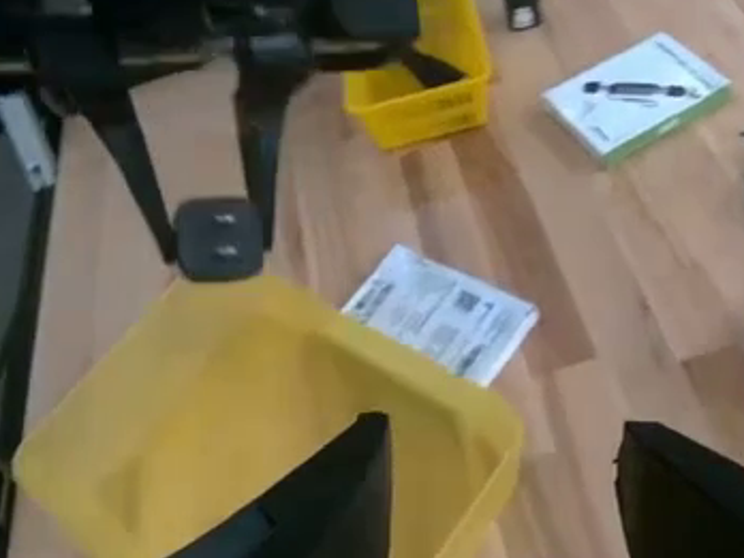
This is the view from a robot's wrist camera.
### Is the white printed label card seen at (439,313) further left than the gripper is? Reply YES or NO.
YES

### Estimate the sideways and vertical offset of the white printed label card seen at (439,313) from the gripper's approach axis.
Left by 1.7 centimeters, down by 10.1 centimeters.

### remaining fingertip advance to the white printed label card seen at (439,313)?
Approx. 34.0 centimeters.

